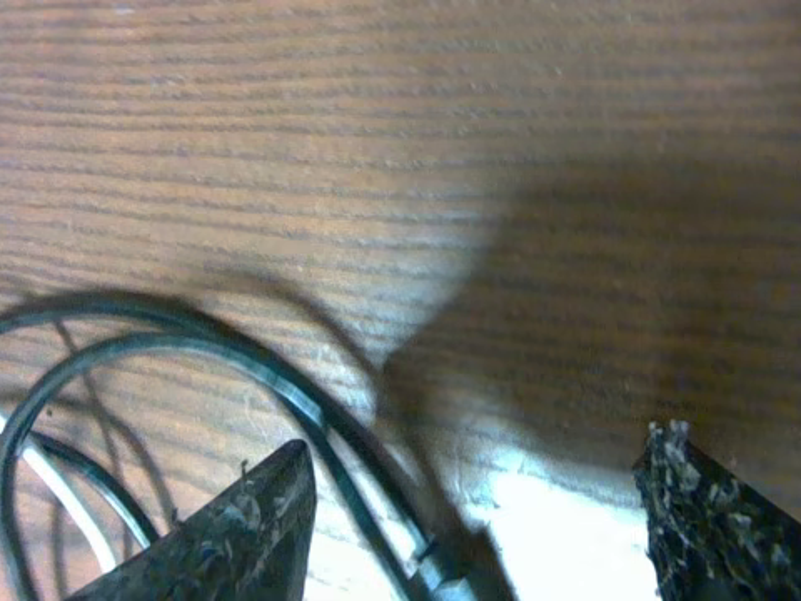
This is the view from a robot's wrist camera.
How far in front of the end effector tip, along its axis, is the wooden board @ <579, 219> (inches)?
0.8 in
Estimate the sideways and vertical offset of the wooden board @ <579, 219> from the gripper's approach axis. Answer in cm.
2.0 cm to the right / 4.4 cm up
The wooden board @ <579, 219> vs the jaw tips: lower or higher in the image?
higher
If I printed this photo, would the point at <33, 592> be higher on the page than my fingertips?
no
